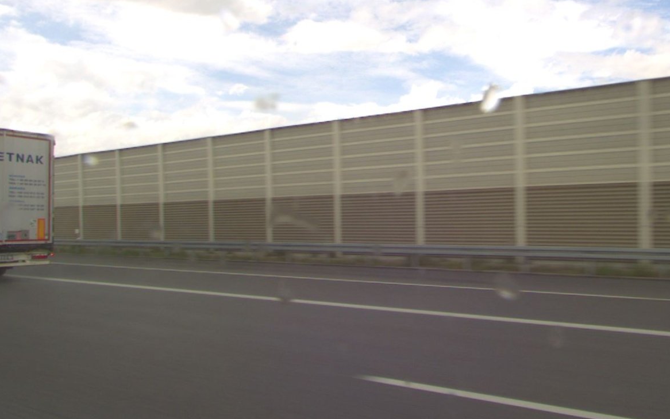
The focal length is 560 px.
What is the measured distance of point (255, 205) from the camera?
88.2 ft

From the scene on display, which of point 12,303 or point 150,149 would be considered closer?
point 12,303

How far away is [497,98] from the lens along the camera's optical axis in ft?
63.1

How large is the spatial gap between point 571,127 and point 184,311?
13535mm

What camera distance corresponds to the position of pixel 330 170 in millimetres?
24276

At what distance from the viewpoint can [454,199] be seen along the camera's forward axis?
2031cm

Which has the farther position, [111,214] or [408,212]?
[111,214]

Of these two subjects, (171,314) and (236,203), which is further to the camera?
(236,203)

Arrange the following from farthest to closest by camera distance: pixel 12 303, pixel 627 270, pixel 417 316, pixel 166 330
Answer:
pixel 627 270 > pixel 12 303 > pixel 417 316 > pixel 166 330

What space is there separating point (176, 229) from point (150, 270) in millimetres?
11534

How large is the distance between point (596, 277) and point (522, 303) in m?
6.48

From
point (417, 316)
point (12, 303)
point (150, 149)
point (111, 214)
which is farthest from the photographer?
point (111, 214)

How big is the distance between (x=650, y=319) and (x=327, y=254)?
14.6m

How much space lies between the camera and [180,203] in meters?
30.4

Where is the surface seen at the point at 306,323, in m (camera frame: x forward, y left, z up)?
(8.75, 0.41, -1.68)

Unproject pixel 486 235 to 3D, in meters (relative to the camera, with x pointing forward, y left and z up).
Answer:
(19.53, -5.39, -0.89)

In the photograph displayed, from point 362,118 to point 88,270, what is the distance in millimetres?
11239

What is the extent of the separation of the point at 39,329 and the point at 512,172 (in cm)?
1495

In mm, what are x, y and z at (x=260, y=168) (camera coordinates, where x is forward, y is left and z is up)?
(26938, 3423, 1860)

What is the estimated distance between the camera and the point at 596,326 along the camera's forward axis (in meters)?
7.81

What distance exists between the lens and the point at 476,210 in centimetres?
1974

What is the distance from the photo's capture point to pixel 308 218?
24801mm

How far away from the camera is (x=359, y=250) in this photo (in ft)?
68.5
